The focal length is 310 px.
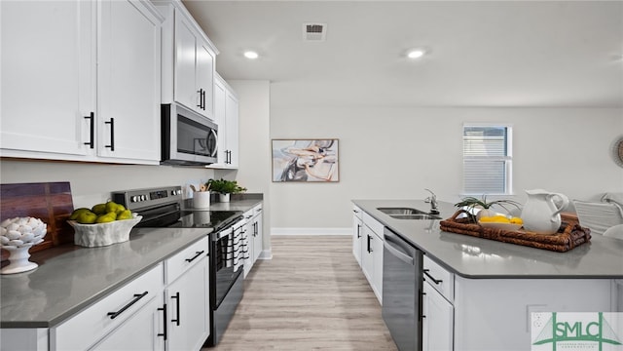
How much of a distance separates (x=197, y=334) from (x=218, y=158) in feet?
6.30

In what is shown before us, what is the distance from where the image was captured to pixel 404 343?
1.81 m

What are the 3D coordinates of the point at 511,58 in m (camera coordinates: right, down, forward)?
(2.18, -1.28, 3.41)

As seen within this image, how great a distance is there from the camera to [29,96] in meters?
1.03

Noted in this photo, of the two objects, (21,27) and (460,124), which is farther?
(460,124)

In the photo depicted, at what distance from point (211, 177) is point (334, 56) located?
2.14 m

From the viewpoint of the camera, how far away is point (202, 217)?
96.3 inches

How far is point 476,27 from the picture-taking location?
2.70 m

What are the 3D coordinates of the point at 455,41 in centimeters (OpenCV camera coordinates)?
(136, -127, 298)

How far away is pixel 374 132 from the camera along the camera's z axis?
6.07 metres

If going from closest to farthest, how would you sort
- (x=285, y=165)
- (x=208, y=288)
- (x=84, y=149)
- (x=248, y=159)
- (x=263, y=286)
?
(x=84, y=149), (x=208, y=288), (x=263, y=286), (x=248, y=159), (x=285, y=165)

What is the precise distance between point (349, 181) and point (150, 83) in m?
4.62

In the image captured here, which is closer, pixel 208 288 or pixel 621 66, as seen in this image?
pixel 208 288

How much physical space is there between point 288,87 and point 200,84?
225 cm

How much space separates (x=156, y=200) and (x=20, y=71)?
166cm

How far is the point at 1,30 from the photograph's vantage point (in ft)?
3.09

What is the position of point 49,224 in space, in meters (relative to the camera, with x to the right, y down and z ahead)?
(-1.22, 0.23, 1.46)

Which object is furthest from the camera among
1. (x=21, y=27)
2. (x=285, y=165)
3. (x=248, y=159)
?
(x=285, y=165)

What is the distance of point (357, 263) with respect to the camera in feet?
13.1

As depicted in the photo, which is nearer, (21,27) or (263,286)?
(21,27)

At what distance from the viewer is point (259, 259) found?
4160 mm

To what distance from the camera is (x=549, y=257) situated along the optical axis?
1.29 metres

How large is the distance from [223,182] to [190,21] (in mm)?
1965
